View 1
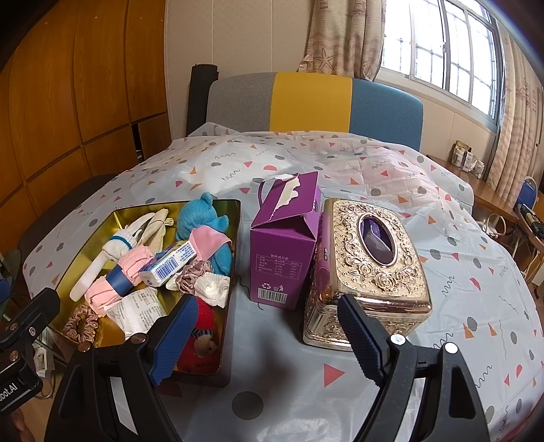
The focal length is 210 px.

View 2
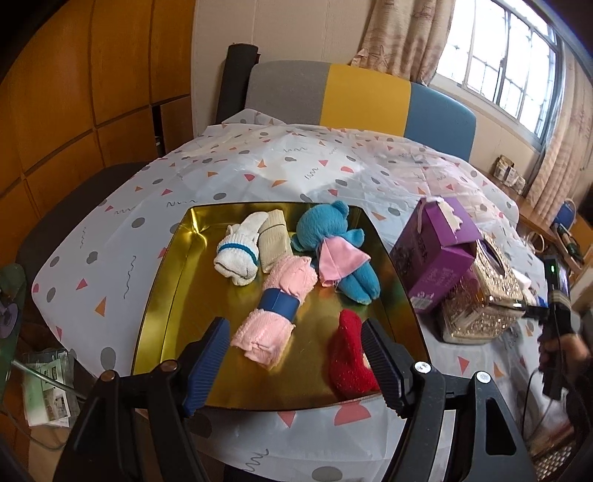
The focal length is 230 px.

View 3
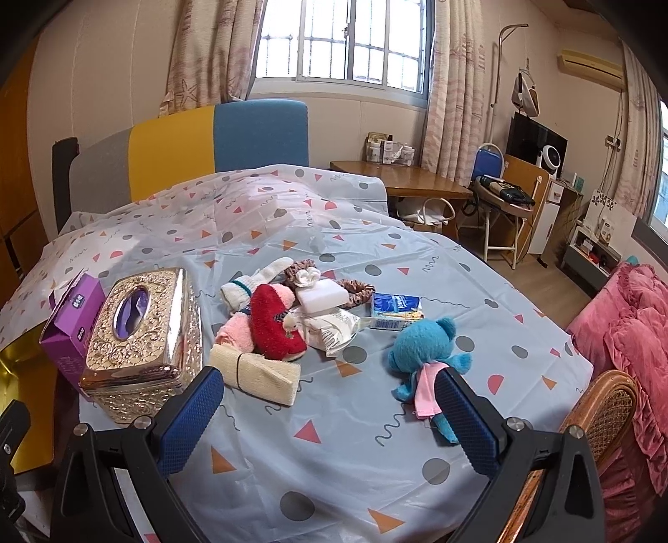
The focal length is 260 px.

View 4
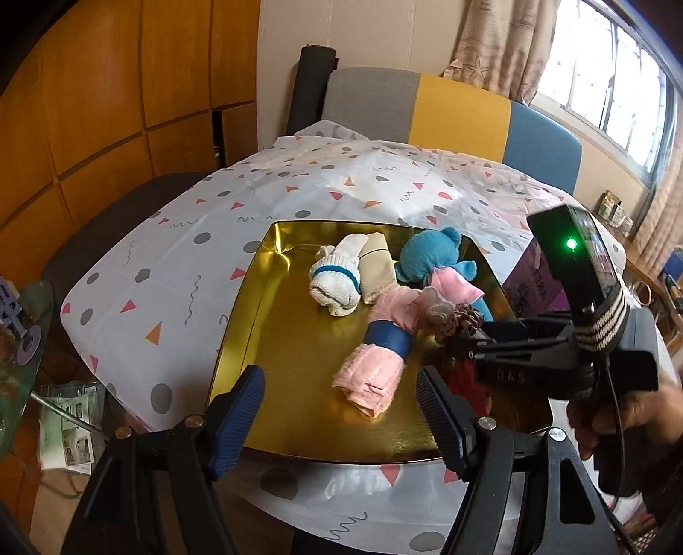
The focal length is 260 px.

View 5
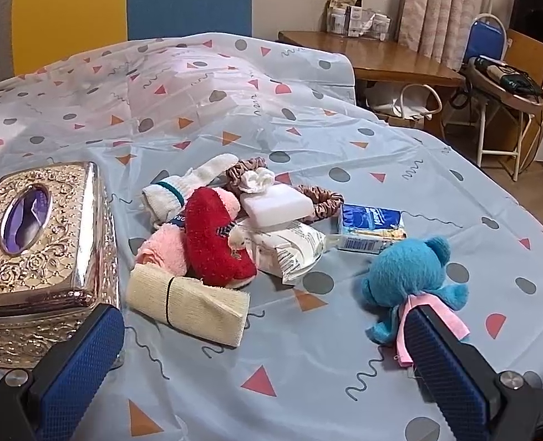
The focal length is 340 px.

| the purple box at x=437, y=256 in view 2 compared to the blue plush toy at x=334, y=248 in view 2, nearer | the purple box |
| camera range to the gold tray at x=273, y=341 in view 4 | 25.9 centimeters |
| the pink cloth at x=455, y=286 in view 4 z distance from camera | 27.3 centimeters |
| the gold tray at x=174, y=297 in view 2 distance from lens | 26.5 centimeters |
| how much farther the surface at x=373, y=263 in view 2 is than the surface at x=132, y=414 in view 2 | 25.0 centimeters |
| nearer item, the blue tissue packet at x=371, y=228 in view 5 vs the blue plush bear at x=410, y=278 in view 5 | the blue plush bear |
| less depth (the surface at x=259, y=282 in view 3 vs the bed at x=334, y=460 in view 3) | the bed at x=334, y=460 in view 3 |
